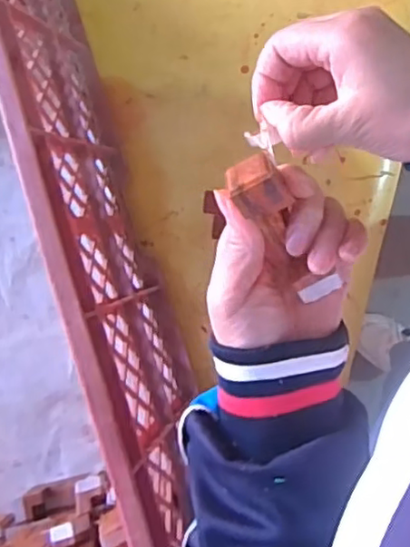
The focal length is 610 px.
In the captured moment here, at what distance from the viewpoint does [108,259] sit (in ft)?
1.76

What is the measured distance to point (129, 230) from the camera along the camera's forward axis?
2.001 feet

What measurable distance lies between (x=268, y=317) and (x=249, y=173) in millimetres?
74

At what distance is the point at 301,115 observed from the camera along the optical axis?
271 mm

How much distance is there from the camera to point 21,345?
63.1 centimetres

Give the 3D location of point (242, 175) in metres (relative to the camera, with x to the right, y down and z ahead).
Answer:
(0.017, -0.045, 0.272)

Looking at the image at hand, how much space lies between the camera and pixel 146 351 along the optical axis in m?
0.55

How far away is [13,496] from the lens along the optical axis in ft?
2.15

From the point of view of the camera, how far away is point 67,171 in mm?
518

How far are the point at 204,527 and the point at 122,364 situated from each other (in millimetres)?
200

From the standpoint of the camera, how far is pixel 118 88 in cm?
60.4

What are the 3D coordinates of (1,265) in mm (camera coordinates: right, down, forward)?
(-189, -16, 637)

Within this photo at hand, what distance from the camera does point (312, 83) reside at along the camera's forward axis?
0.986ft

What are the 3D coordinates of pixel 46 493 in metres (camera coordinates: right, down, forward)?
(-0.136, 0.189, 0.639)
